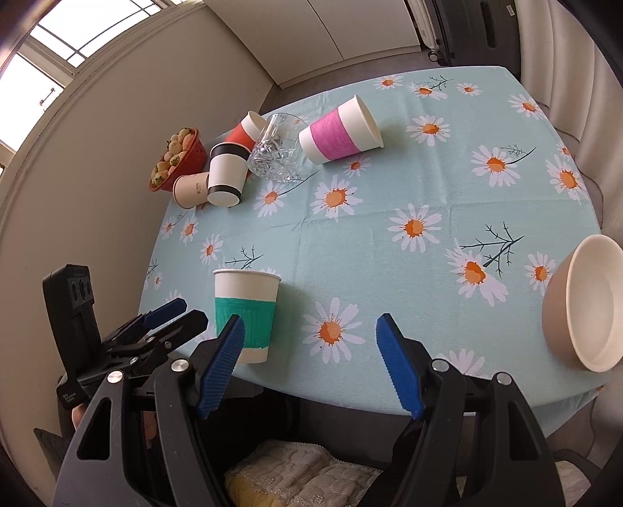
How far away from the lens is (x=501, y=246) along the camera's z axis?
0.561 feet

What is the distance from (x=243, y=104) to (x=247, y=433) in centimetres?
146.9

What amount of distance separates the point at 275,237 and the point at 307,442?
62.5 cm

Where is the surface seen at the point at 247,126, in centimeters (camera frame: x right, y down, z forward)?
(-10.1, -22.0, 34.3)

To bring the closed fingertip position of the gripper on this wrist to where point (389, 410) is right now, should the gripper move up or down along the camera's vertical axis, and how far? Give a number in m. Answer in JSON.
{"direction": "down", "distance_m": 0.099}

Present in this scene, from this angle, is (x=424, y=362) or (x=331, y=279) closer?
(x=424, y=362)

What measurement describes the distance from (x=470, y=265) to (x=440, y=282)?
1.35 inches

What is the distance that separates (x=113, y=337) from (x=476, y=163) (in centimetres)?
43.0

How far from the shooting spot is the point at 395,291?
0.695ft

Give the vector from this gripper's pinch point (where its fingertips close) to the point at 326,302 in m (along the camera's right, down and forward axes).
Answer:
(0.017, 0.007, 0.113)

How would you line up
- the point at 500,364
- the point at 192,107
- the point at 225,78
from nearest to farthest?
the point at 500,364, the point at 192,107, the point at 225,78

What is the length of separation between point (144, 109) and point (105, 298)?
0.708 m

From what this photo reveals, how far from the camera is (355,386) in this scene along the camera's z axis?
0.197 m

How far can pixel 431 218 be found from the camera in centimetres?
21.6

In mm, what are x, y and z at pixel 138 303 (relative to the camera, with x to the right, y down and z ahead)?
(-582, 151, 659)

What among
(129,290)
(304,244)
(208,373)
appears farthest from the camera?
(129,290)

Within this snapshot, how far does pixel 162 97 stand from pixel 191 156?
24.51 inches

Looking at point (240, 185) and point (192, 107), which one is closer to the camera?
point (240, 185)

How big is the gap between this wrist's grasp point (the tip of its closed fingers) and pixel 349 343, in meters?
0.103

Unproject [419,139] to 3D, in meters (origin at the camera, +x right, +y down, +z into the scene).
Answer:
(0.140, -0.151, 0.251)

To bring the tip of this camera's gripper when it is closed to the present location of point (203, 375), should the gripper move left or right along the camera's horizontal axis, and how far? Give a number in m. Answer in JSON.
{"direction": "left", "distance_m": 0.038}

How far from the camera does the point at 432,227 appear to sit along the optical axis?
21.3 centimetres

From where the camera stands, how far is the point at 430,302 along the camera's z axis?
0.631 ft

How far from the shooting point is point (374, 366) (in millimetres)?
196

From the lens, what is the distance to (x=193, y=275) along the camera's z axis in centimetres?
37.0

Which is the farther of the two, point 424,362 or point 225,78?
point 225,78

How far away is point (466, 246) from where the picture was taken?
7.47 inches
